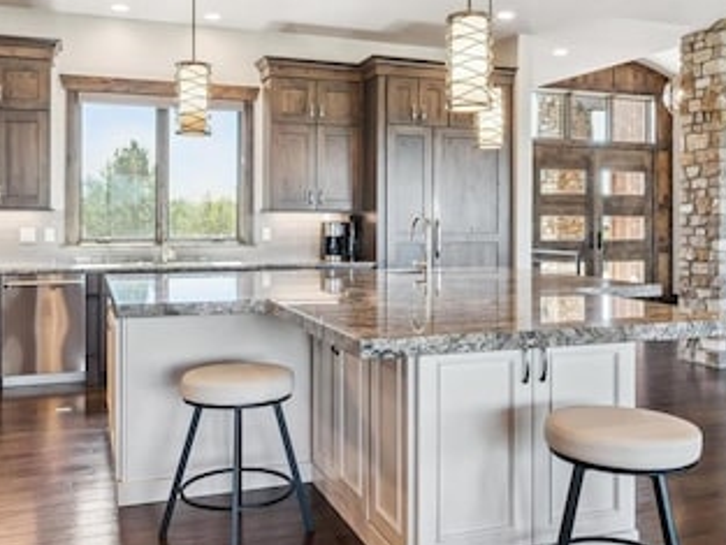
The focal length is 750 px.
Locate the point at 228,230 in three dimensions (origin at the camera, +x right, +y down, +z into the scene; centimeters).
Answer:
(-119, -38, 660)

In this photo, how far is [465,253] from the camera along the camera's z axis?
6.54 metres

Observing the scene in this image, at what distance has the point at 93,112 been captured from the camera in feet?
20.2

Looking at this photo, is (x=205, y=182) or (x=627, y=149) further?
(x=627, y=149)

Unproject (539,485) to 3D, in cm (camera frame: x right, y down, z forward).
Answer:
(61, 74, 269)

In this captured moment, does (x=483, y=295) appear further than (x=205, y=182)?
No

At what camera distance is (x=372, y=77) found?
6301 millimetres

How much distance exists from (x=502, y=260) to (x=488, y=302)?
3.90 m

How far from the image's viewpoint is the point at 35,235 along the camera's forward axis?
5949 millimetres

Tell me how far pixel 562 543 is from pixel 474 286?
4.70 ft

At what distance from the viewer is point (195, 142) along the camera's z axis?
646cm

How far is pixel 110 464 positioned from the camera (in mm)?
3859

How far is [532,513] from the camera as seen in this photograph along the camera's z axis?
8.83 ft

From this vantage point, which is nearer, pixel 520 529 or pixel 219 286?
pixel 520 529

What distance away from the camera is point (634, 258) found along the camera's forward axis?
1007cm

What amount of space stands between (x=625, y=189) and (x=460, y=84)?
24.9ft

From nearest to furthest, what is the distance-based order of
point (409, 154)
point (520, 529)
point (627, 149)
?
1. point (520, 529)
2. point (409, 154)
3. point (627, 149)

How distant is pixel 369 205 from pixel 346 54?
1490mm

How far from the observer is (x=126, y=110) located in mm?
6251

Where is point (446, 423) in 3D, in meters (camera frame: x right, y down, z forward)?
(0.27, 0.49, 2.52)

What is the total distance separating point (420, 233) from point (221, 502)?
3.44 meters

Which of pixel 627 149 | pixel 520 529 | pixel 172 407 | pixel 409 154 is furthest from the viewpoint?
pixel 627 149

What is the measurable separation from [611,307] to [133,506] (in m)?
2.17
